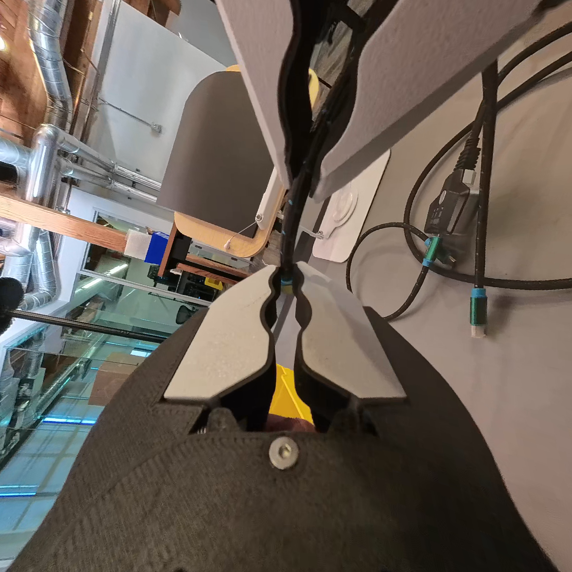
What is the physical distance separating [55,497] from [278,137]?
251.05 inches

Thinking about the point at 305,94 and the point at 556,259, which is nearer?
the point at 305,94

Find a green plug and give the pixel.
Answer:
[431, 250]

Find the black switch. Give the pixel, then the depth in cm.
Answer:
(449, 210), 23.3 cm

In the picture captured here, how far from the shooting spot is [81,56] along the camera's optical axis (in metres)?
3.14

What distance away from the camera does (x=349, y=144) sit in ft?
0.21

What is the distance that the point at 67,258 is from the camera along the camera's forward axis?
11.185 ft

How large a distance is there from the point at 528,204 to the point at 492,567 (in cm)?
29.0

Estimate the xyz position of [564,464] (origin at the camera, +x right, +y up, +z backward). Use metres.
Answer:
(0.185, -0.118, -0.159)

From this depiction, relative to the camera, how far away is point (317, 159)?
0.07 metres

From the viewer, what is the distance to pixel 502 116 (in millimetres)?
265

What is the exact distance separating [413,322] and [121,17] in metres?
5.54

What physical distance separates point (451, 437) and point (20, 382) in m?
5.79

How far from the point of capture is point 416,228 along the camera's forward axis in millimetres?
296

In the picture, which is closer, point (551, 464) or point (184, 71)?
point (551, 464)

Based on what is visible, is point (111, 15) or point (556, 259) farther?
point (111, 15)

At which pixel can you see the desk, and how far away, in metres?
[512,411], 0.189 metres

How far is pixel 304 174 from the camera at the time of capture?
8.3 centimetres

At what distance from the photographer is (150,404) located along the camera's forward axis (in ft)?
0.20

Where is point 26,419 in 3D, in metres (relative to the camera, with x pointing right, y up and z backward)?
(-4.374, -2.251, -4.052)
